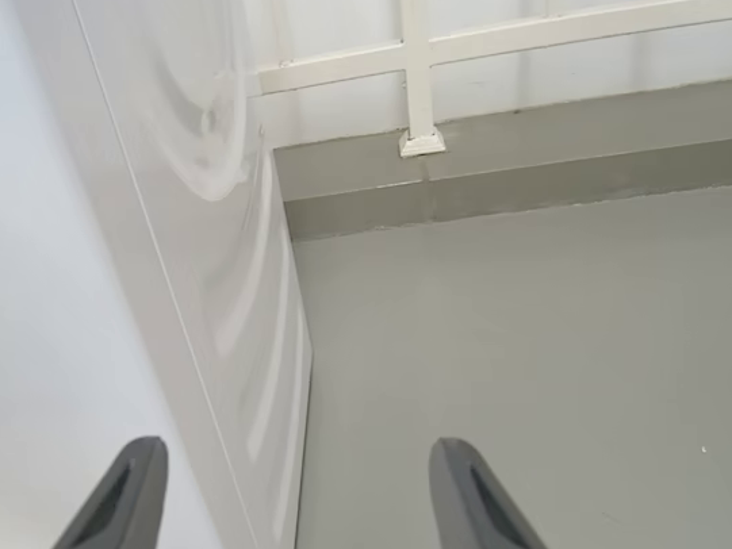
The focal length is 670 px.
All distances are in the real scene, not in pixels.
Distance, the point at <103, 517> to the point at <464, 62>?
Approximately 126.8 cm
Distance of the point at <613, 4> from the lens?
Approximately 119.0 cm
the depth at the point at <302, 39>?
Approximately 120.0 cm
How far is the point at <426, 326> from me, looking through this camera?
Approximately 90.1 cm
